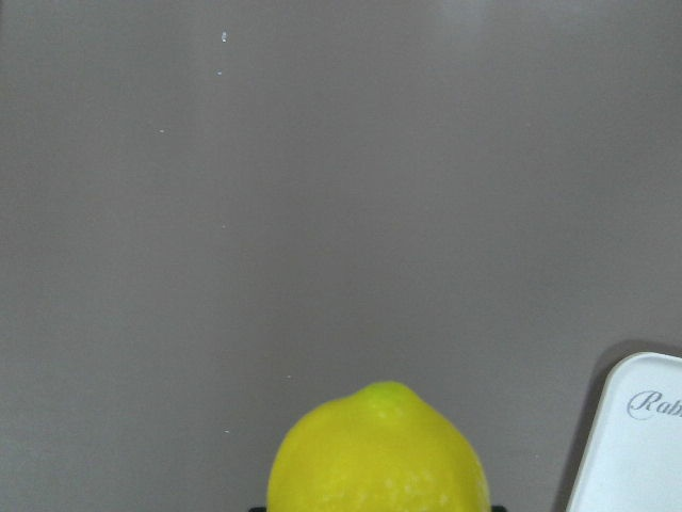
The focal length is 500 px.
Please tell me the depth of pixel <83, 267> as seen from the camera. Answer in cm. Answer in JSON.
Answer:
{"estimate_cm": 42.2}
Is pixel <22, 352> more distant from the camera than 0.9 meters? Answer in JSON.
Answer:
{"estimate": false}
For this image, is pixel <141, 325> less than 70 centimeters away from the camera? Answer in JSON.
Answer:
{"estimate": true}
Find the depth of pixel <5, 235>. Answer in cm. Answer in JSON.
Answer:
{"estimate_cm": 42.0}
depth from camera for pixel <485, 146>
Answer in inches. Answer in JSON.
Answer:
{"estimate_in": 15.9}
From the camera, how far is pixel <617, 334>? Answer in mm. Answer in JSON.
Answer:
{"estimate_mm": 423}
